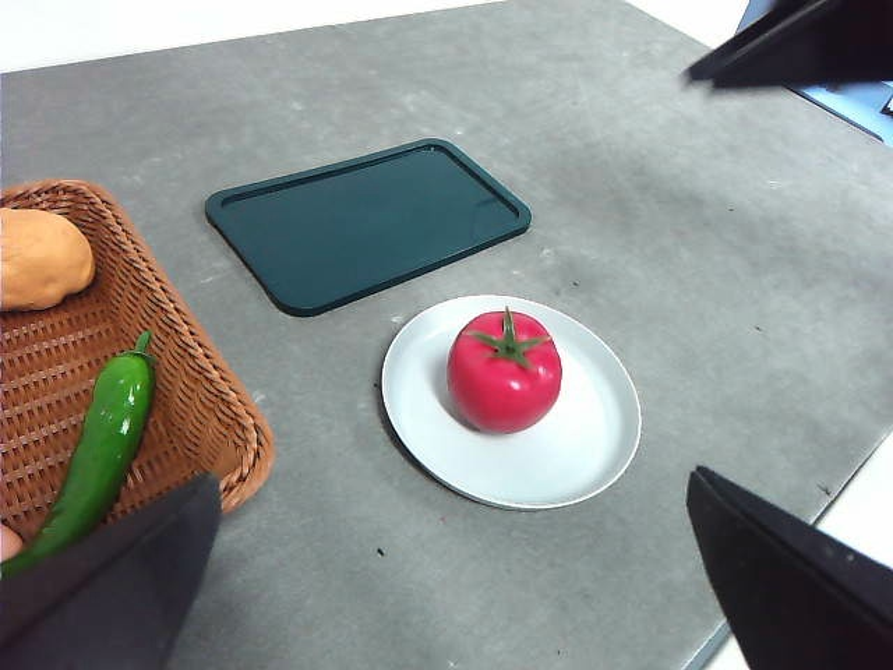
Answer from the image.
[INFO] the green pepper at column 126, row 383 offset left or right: 19.3 centimeters left
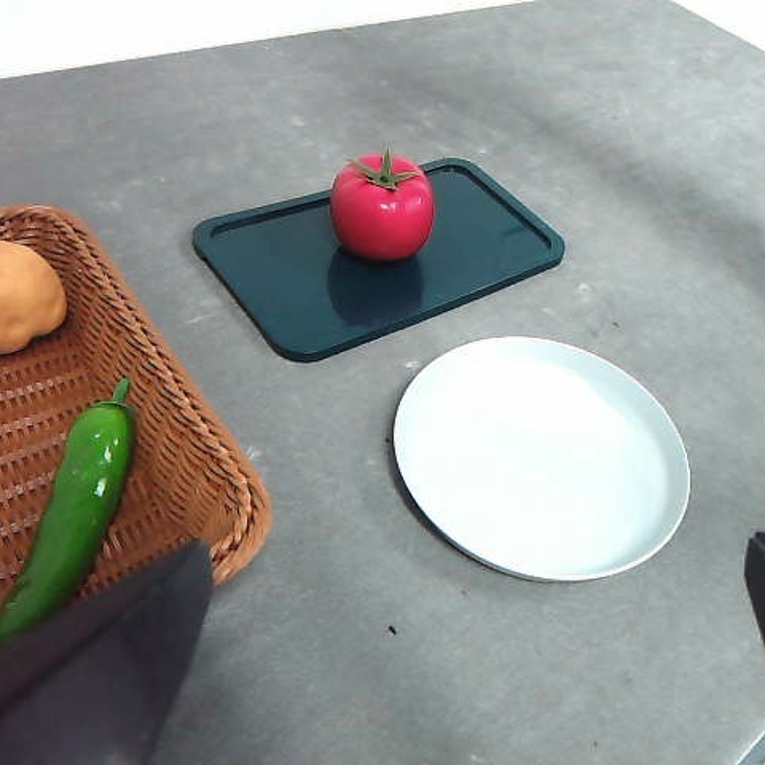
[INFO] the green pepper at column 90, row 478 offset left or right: 19.3 centimeters left
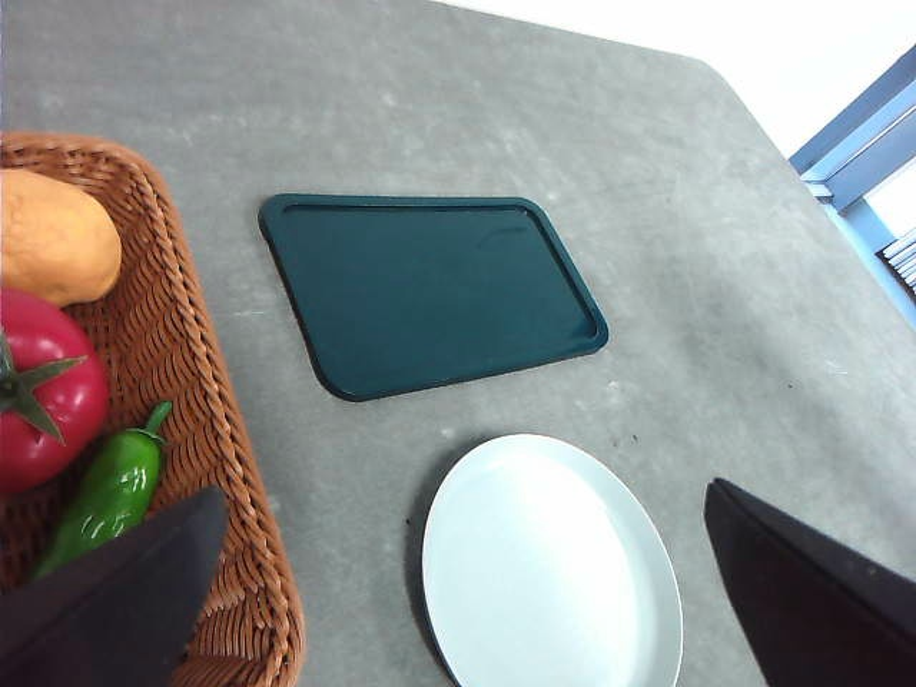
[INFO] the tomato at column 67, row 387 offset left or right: 16.3 centimeters left
